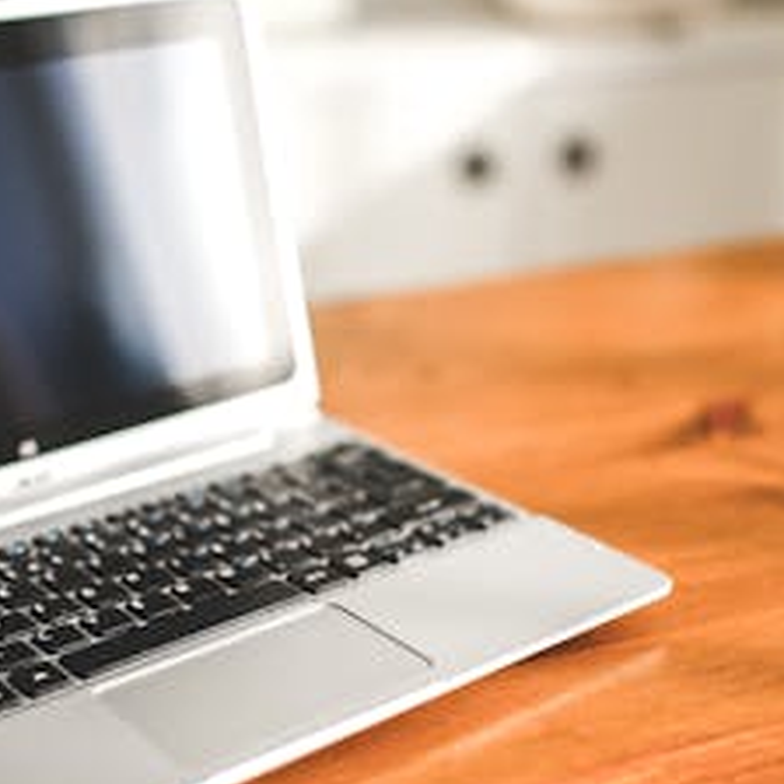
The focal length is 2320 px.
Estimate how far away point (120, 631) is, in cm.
73.1
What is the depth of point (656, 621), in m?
0.759
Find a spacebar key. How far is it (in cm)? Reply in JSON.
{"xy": [176, 628], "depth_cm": 73.3}
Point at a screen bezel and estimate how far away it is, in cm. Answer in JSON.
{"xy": [19, 470], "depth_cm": 82.0}
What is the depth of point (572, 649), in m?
0.744
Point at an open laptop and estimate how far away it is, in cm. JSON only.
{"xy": [33, 421], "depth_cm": 82.7}
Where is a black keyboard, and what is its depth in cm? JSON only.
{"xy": [103, 593], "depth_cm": 75.2}
